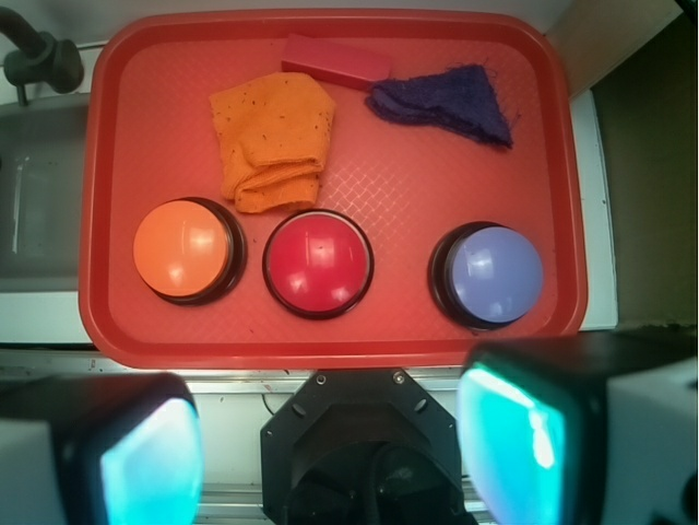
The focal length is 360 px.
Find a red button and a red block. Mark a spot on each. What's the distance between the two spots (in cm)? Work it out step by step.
Red button: pixel (319, 263), depth ≈ 27.2 cm
Red block: pixel (335, 61), depth ≈ 29.9 cm
Gap across the image ≈ 17.1 cm
Depth gap = 29.9 - 27.2 = 2.7 cm
Distance = √(gap across the image² + depth gap²) = √(17.1² + 2.7²) = 17.3 cm
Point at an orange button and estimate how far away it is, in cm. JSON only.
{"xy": [187, 249], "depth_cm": 27.1}
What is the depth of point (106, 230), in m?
0.306
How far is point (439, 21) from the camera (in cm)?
30.0
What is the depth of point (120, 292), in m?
0.304
